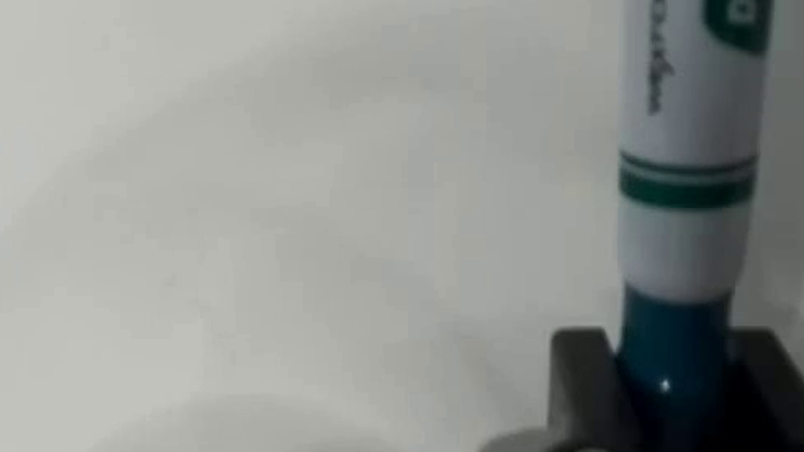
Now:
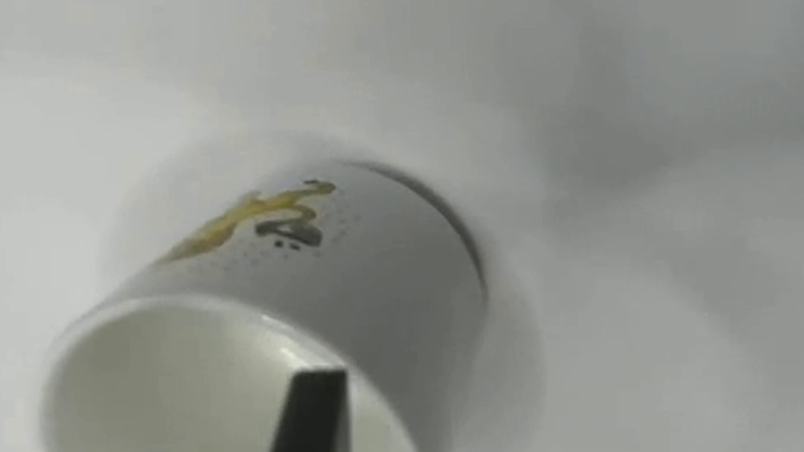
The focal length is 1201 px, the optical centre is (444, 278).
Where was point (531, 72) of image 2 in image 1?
hidden
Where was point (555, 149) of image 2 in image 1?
out of view
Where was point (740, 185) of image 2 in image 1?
out of view
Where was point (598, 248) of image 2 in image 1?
out of view
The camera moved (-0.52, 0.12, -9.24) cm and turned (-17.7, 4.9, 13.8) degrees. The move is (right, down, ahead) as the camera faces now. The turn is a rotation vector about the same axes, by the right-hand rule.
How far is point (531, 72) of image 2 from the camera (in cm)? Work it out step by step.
Same point in image 1: hidden, so can't triangulate
Depth ≈ 28.3 cm
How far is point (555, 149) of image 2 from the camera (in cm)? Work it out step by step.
Same point in image 1: out of view, so can't triangulate
Depth ≈ 29.1 cm
